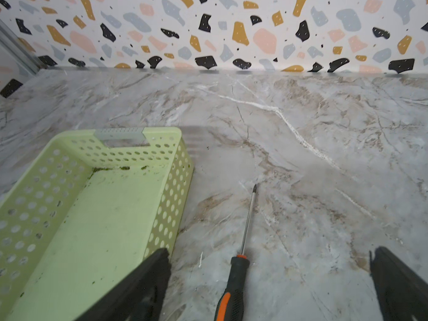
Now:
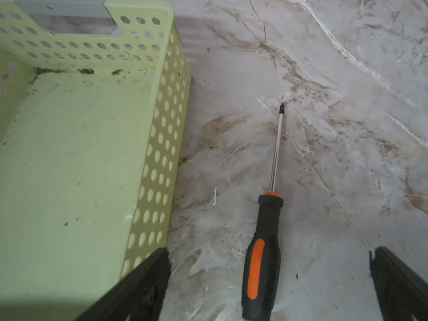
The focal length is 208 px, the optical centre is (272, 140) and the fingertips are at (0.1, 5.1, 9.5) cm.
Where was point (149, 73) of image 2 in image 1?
[165, 167]
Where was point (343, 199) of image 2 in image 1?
[300, 260]
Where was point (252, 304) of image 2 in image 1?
out of view
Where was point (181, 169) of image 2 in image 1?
[179, 238]
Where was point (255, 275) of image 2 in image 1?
out of view
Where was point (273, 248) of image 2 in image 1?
[236, 300]
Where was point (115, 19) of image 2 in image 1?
[147, 139]
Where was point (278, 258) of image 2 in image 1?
[241, 310]
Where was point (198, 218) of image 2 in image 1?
[186, 278]
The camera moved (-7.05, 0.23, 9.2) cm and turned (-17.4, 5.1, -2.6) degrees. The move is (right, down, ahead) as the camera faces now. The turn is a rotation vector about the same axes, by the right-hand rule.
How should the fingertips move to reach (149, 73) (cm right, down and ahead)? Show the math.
Match in image 1: (165, 167)
Lens distortion: small, but non-square pixels can throw off triangulation
Depth ≈ 26.1 cm
Right of the camera ≈ -15.4 cm
Down from the camera ≈ -7.8 cm
From the fingertips = (right, down, depth) - fingertips = (-15.4, -7.8, 26.1) - (0.1, 5.1, 9.5) = (-15.5, -12.9, 16.6) cm
Would the fingertips close on that exact spot? no
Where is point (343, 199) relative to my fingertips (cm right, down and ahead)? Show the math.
Match in image 1: (300, 260)
Lens distortion: small
With the camera's turn undone = (300, 260) rotated by (17.4, -5.1, 2.6) degrees = (276, 187)
Disparity in x = 276 - 343 = -67 px
Pixels from centre = 276 - 272 = 4 px
Depth = (focal length × move right - pixels from centre × move ahead) / disparity = (208 × (-7.05) - 4 × 9.2) / (-67) = (-1466.4 - 36.8) / (-67) = -1503.2 / (-67) = 22.4 cm
Right of the camera ≈ 7.7 cm
Down from the camera ≈ 5.9 cm
From the fingertips = (right, down, depth) - fingertips = (7.7, 5.9, 22.4) - (0.1, 5.1, 9.5) = (7.6, 0.8, 12.9) cm
Would the fingertips close on that exact spot? no
